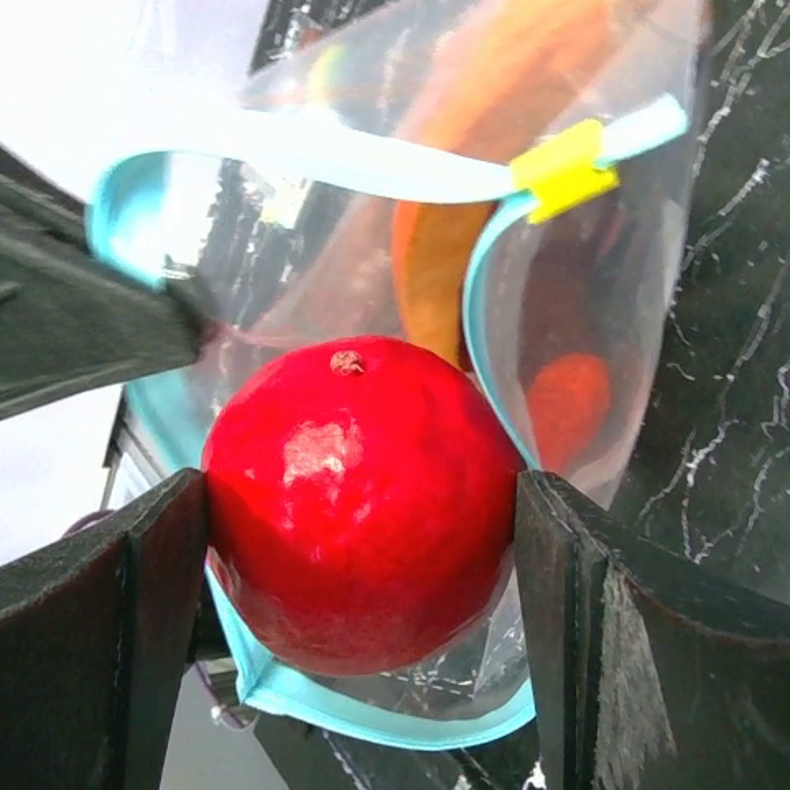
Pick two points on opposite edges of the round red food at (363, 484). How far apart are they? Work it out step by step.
Physical size ≈ 6.5 cm
Edge pixels: (352, 338), (379, 671)
Apparent size = √((379 − 352)² + (671 − 338)²) = 334 px
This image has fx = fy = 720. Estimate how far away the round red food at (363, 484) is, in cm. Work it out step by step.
Depth = focal length × physical size / apparent size = 720 × 6.5 / 334 = 14.0 cm
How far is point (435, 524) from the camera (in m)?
0.129
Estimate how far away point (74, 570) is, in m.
0.088
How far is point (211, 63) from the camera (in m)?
0.637
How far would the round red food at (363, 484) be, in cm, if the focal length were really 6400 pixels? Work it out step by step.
Depth = focal length × physical size / apparent size = 6400 × 6.5 / 334 = 124.6 cm
